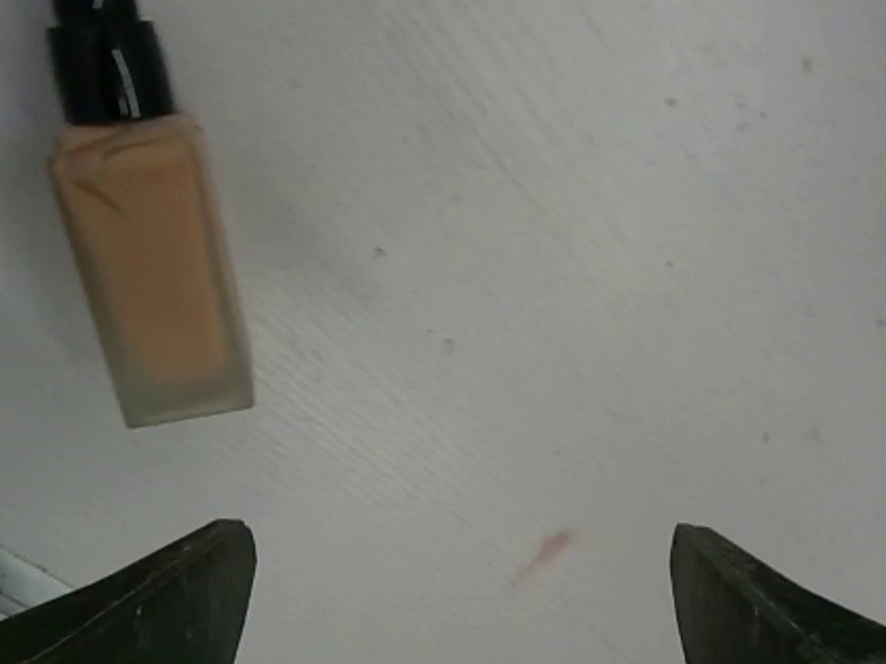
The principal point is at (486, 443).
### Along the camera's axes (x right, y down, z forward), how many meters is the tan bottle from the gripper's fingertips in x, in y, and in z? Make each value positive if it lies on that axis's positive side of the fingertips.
(-0.071, -0.074, 0.025)

